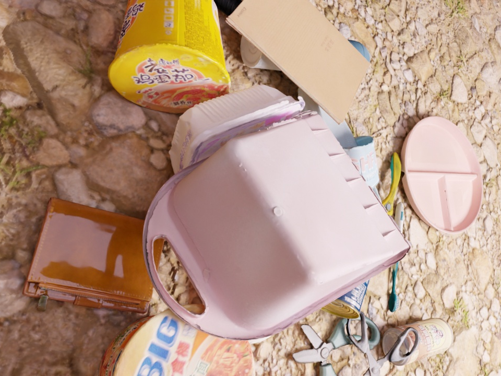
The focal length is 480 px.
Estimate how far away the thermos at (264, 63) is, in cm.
74.8
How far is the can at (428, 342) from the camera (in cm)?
78.1
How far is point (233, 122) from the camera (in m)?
0.58
